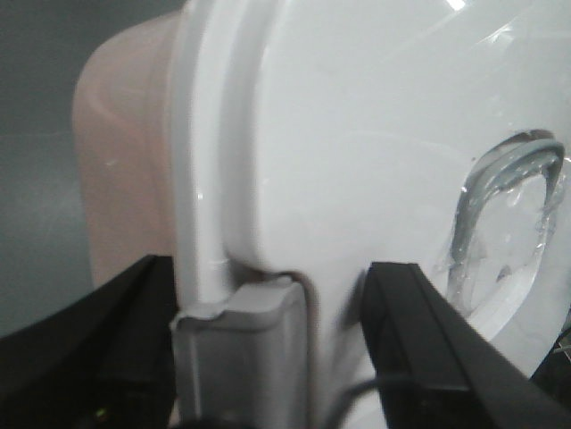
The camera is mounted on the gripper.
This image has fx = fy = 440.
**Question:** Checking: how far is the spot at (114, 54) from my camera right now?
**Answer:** 15.0 cm

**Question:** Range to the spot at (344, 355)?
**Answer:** 11.3 cm

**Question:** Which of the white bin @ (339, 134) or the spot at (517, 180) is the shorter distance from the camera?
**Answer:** the white bin @ (339, 134)

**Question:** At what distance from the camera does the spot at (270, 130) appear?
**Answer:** 8.5 cm

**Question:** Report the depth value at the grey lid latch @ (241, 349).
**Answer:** 8.1 cm

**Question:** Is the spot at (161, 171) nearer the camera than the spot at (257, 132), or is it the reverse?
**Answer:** the spot at (257, 132)

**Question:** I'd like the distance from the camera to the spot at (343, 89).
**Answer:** 9.3 cm

